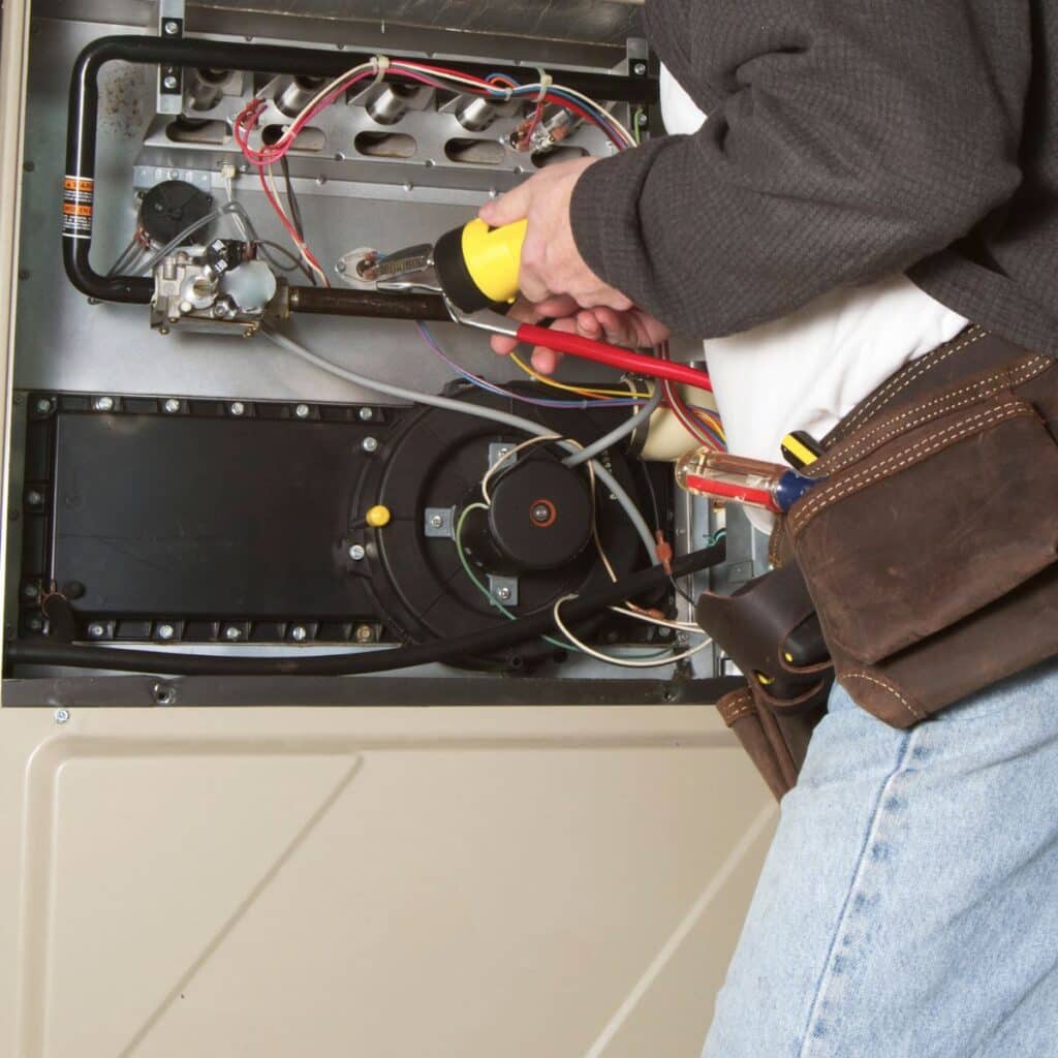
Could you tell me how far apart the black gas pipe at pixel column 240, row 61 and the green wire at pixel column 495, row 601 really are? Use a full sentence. As the crow flies, the black gas pipe at pixel column 240, row 61 to the green wire at pixel column 495, row 601 is 0.46 meters.
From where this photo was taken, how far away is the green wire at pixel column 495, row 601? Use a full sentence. The green wire at pixel column 495, row 601 lies at roughly 1.64 meters from the camera.
